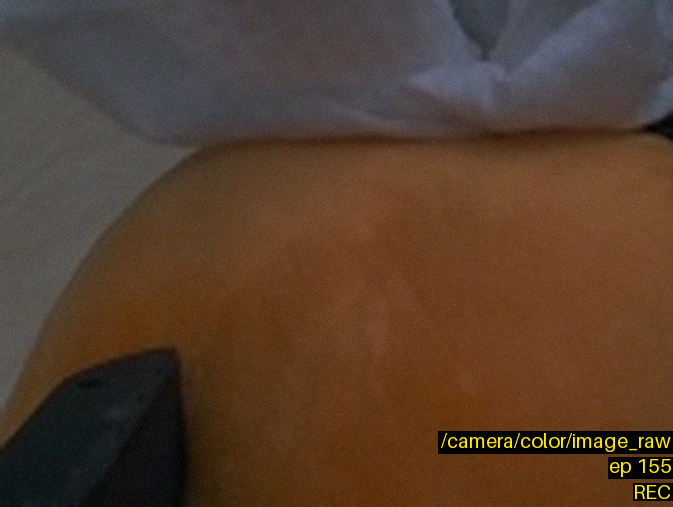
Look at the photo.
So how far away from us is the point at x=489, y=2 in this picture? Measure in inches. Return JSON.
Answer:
{"value_in": 4.5}
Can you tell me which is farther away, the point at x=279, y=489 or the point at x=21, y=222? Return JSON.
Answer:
{"value": "point at x=21, y=222"}
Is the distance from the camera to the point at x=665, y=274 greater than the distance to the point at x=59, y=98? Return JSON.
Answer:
{"value": false}
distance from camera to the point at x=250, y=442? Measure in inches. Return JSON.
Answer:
{"value_in": 3.5}
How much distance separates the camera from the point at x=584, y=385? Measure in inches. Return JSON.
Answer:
{"value_in": 3.3}
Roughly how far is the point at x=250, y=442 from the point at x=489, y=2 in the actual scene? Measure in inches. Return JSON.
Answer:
{"value_in": 2.2}
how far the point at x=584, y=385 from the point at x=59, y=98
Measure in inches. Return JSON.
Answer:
{"value_in": 8.6}
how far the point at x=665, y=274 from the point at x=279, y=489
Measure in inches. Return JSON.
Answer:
{"value_in": 1.5}
